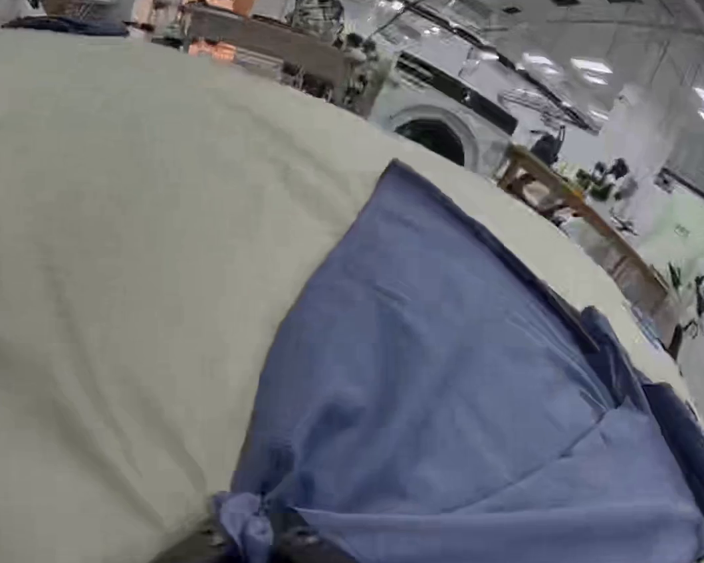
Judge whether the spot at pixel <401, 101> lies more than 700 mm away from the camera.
yep
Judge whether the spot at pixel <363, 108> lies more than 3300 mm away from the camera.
nope
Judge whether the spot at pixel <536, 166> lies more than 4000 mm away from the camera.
nope
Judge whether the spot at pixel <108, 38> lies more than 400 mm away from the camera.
yep
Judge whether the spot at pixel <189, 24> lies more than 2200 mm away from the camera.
nope
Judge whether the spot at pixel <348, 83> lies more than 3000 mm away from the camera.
nope
